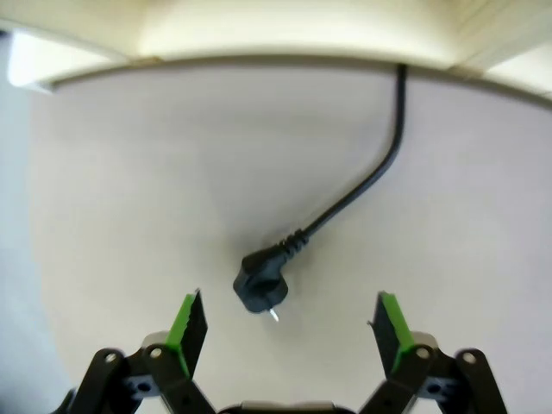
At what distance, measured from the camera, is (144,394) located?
0.090 m

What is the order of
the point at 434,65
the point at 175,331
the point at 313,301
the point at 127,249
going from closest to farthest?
the point at 175,331
the point at 434,65
the point at 313,301
the point at 127,249

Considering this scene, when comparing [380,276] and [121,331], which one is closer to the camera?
[380,276]

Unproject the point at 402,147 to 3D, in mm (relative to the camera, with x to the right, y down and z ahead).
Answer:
(92, -48, 213)

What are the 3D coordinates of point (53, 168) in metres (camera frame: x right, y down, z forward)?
(-0.238, -0.048, 0.272)

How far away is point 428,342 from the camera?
0.305 feet

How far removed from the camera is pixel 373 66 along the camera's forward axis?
0.205m

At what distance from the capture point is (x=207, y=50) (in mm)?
154

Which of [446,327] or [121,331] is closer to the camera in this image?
[446,327]

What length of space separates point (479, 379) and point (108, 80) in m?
0.326

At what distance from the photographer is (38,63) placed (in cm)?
18.9

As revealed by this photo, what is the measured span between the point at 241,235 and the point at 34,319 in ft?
1.152

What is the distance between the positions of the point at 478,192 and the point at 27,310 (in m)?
0.552

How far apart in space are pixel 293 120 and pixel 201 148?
7.6 cm

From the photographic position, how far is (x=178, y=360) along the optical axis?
9.4cm

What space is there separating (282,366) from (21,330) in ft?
1.368

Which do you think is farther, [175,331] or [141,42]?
[141,42]

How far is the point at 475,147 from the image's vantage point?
20.2 centimetres

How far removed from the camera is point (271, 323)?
0.851 ft

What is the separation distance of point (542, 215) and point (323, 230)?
19.8 cm

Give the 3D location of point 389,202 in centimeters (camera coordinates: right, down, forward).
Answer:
(8.4, -0.9, 22.3)

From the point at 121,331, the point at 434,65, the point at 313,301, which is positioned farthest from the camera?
the point at 121,331

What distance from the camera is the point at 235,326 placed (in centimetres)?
26.6
